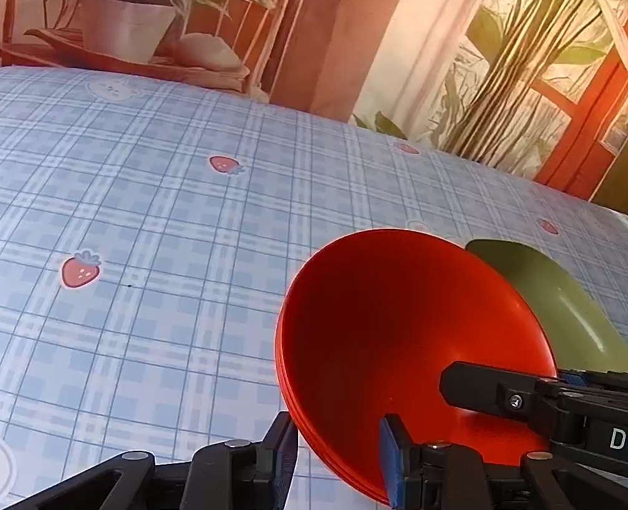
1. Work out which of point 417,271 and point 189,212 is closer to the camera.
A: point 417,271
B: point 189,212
A
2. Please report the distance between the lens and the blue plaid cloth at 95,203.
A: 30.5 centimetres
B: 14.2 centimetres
A
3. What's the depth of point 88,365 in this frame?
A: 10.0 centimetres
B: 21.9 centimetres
B
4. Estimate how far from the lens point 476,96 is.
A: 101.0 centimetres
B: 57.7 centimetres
B
